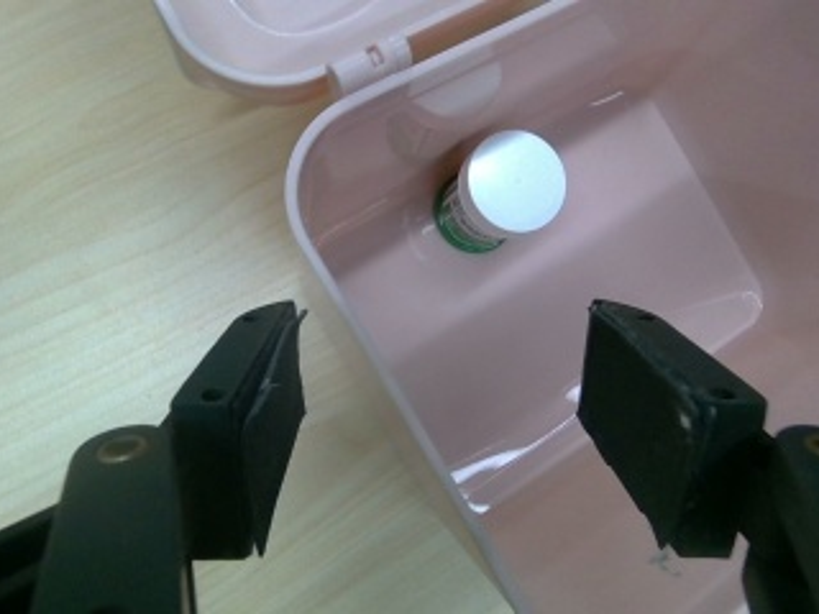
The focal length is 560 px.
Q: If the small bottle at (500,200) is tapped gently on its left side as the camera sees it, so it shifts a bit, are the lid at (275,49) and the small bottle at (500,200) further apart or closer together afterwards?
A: further apart
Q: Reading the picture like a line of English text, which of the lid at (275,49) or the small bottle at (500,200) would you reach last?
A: the small bottle
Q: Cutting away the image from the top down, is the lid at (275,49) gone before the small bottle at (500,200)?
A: yes
